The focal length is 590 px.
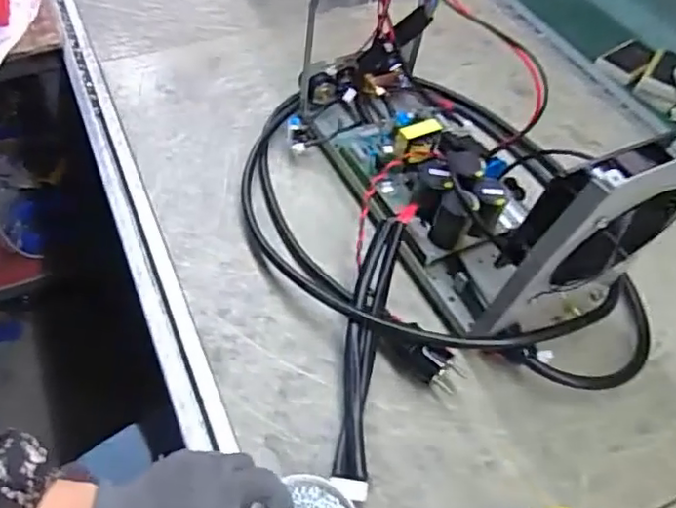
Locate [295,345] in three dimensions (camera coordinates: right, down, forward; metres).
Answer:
(-0.042, 0.083, 0.543)

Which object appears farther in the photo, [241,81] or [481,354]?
[241,81]

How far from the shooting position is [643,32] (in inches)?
37.27

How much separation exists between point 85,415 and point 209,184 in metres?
0.579

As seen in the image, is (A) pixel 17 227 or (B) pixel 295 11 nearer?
(B) pixel 295 11

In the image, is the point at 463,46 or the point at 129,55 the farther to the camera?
the point at 463,46

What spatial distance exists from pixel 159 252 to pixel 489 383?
336 millimetres

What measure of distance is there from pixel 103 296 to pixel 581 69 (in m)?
0.859

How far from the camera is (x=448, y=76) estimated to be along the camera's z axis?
812mm

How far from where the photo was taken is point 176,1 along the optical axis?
834 mm

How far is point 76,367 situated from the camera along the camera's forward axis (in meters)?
1.024

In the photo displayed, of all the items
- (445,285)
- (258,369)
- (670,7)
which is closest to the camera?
(258,369)

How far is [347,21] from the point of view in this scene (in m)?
0.861

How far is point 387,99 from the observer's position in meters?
0.724

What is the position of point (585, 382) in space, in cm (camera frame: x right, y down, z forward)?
(20.2, 10.5, 52.7)

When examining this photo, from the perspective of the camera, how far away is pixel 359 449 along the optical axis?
49.2 cm

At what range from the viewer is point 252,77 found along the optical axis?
2.485 feet

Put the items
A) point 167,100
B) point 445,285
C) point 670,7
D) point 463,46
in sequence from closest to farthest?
point 445,285 → point 167,100 → point 463,46 → point 670,7

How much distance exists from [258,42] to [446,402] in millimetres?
544

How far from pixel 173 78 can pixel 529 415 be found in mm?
555

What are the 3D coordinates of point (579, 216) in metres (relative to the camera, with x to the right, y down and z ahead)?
(0.152, -0.025, 0.398)

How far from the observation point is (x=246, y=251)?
23.32 inches

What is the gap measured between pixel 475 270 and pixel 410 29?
25.4cm
